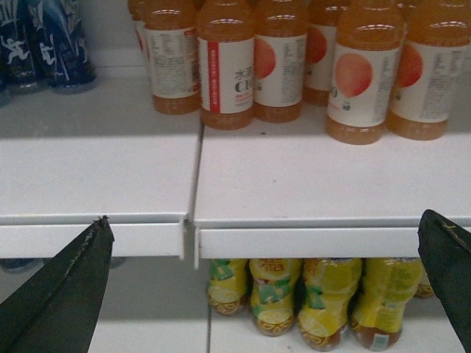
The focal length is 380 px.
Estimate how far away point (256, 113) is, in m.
0.454
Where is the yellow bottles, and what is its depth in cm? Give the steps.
Pixel: (323, 300)
Edges: (303, 300), (349, 305)
Span in the image = sqrt((349 - 303)^2 + (305 - 300)^2) = 46 px
Real span ≈ 5.6 cm
Distance from the camera = focal length * real span / span in the image = 380 * 5.6 / 46 = 46.3 cm
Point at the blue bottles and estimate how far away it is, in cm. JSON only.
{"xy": [8, 34], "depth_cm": 49.7}
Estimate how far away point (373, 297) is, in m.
0.456
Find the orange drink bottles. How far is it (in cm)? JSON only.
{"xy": [226, 49], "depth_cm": 38.7}
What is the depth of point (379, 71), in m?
0.361
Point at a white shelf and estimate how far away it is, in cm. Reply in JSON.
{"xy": [295, 189], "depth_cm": 34.7}
